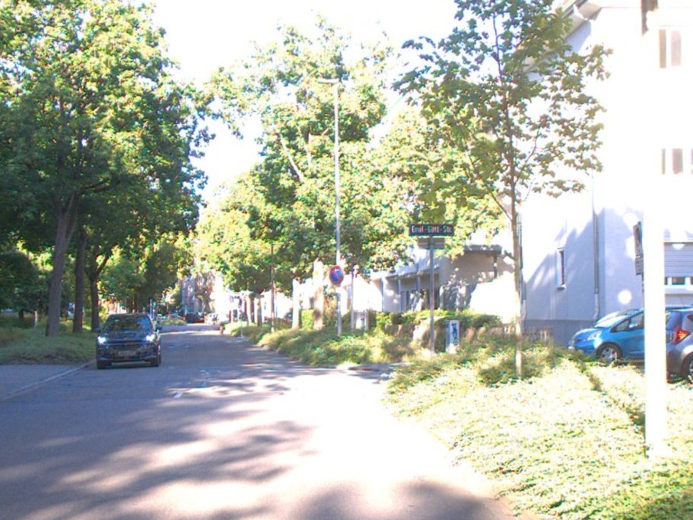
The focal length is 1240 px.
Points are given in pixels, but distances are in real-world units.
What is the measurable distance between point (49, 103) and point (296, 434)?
30.4m

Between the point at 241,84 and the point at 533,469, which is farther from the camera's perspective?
the point at 241,84

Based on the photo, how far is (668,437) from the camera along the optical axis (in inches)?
336

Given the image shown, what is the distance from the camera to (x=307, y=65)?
50.5 m

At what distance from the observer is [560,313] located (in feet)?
140

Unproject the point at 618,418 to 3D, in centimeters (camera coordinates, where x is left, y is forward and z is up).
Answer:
(-216, 989, -121)

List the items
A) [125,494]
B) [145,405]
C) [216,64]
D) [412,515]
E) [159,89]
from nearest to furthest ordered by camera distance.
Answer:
[412,515] < [125,494] < [145,405] < [159,89] < [216,64]

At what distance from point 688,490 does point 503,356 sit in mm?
10757

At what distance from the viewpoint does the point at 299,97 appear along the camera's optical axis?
171 ft

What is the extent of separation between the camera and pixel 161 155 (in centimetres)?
4502

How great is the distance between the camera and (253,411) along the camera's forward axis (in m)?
18.7

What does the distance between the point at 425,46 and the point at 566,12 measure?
229cm

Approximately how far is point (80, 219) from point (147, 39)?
1454 centimetres

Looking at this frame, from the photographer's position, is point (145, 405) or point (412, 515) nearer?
point (412, 515)

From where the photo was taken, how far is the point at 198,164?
5490 centimetres

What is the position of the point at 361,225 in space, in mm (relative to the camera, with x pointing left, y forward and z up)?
(-455, 40322, 1071)

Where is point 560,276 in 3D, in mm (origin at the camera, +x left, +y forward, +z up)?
(-7303, 42623, -546)

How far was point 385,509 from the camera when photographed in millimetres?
9527

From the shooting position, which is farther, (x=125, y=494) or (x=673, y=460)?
(x=125, y=494)

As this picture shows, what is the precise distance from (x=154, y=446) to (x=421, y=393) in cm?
448

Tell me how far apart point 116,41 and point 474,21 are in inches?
1002

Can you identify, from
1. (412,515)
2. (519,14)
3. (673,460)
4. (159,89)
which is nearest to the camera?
(673,460)

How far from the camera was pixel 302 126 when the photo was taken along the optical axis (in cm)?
5136
